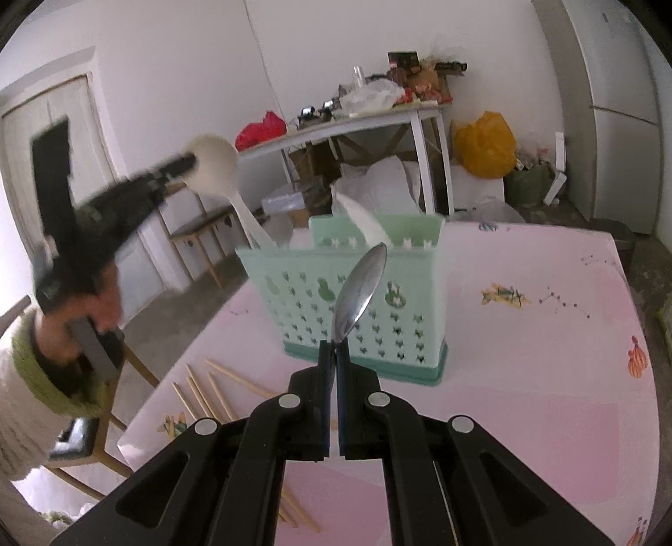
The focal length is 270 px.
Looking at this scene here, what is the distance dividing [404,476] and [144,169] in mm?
1992

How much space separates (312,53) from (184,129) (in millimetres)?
1264

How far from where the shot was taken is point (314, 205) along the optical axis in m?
1.467

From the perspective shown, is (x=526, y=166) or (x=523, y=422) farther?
(x=526, y=166)

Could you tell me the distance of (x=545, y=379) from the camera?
185 mm

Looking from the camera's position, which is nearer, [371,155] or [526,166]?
[526,166]

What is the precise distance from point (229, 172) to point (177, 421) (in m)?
0.289

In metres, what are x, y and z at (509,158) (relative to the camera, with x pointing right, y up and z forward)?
(1.053, 0.702, 1.279)

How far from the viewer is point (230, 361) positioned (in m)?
0.326

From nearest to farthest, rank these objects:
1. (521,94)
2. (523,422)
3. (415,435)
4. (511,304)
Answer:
(415,435), (523,422), (511,304), (521,94)

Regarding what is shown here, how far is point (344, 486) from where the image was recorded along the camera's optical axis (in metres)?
0.166

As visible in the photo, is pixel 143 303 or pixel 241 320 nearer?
pixel 241 320

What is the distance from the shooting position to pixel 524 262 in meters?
0.336

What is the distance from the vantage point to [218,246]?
76.27 inches

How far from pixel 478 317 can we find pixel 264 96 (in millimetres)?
2668

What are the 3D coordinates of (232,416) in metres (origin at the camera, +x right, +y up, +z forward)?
(-0.112, -0.155, 0.246)

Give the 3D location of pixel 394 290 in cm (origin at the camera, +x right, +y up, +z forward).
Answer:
(4.2, -1.2, 18.9)

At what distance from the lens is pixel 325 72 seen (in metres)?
1.844

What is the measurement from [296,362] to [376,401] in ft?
0.783

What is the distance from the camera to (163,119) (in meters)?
1.396

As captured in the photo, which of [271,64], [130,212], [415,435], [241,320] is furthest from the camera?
[271,64]

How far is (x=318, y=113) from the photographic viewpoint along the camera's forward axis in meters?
1.482

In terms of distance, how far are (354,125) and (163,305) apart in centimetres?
165.3
